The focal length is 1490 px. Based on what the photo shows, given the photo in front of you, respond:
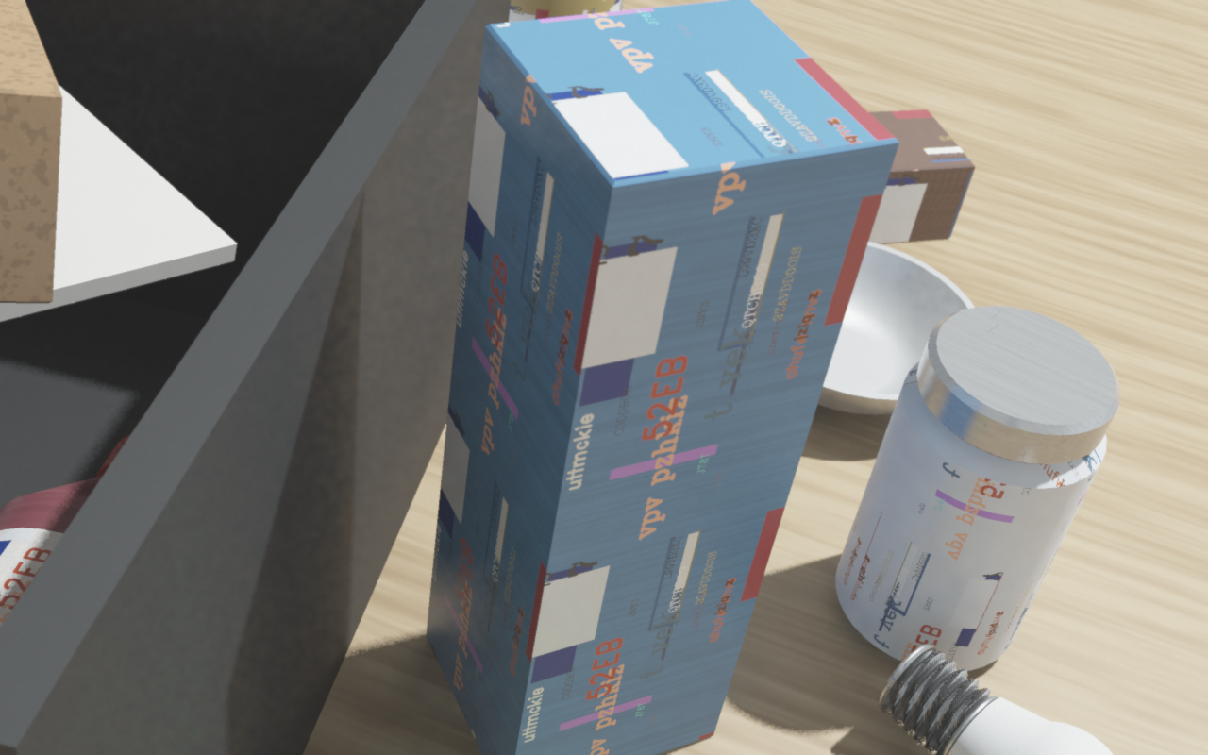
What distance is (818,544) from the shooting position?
0.508 m

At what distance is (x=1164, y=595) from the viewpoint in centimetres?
51.3

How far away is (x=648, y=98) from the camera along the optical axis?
0.306 metres

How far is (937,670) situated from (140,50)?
0.315 meters

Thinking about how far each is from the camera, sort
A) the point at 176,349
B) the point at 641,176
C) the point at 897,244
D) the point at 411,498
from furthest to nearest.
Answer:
the point at 897,244 → the point at 176,349 → the point at 411,498 → the point at 641,176

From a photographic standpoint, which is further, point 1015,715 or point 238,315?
point 1015,715

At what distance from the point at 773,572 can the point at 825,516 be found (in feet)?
0.116

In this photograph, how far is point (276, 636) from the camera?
1.162 ft

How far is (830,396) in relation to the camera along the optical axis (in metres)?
0.533

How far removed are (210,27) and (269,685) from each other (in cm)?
21.9

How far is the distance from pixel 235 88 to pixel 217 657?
9.21 inches

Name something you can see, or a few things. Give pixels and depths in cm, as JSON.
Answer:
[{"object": "box", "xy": [636, 363], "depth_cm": 31.7}]

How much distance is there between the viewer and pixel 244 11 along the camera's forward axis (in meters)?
0.464

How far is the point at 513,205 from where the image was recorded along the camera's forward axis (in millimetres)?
326

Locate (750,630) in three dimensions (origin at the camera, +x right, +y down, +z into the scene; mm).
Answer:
(47, 81, 475)

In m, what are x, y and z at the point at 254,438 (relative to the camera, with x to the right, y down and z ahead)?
(-0.070, 0.012, 0.297)

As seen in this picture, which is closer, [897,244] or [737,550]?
[737,550]

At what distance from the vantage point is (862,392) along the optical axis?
1.735ft
